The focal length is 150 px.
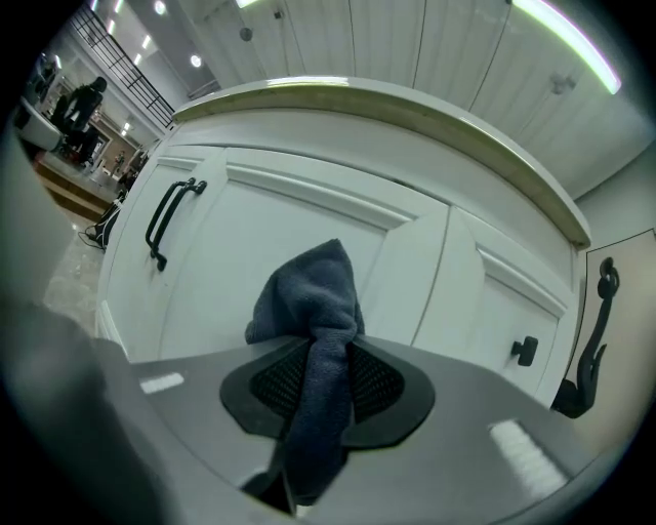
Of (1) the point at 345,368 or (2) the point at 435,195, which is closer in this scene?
(1) the point at 345,368

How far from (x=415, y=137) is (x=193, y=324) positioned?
309 millimetres

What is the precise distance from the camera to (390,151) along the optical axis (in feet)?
0.44

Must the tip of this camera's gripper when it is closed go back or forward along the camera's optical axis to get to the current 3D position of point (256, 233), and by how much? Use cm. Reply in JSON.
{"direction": "forward", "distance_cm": 2.3}

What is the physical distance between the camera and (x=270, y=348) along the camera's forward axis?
7.8cm

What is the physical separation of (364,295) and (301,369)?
2.67 inches

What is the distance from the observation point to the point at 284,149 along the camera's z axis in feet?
0.48

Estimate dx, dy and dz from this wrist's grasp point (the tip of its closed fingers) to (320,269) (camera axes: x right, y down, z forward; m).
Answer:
(-0.001, -0.046, 0.001)

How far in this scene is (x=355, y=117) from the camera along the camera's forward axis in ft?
0.49

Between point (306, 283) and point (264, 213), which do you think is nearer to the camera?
point (306, 283)

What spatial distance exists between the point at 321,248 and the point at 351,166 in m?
0.09

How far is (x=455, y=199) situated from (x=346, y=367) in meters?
0.17

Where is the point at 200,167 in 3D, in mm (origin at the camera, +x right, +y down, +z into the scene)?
(-187, -130, 161)

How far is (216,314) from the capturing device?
0.12 metres

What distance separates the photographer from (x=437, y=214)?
11.7 cm

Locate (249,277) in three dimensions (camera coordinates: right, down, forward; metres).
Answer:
(-0.069, 0.016, 0.121)

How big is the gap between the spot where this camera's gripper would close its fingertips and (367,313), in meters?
0.04

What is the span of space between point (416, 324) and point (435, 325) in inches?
0.64

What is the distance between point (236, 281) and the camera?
0.397 feet

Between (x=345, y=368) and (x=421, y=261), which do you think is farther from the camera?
(x=421, y=261)

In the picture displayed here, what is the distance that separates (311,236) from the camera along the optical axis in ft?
0.41

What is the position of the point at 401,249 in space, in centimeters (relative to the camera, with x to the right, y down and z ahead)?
(5.5, -0.7, 11.5)

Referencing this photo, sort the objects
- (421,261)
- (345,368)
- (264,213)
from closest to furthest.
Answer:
(345,368), (421,261), (264,213)

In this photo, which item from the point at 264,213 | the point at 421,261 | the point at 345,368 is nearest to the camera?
the point at 345,368

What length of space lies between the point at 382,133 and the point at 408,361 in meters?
0.21

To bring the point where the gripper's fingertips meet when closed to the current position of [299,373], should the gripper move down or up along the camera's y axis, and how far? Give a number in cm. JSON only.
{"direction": "down", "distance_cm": 2.3}

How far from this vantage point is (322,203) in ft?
0.43
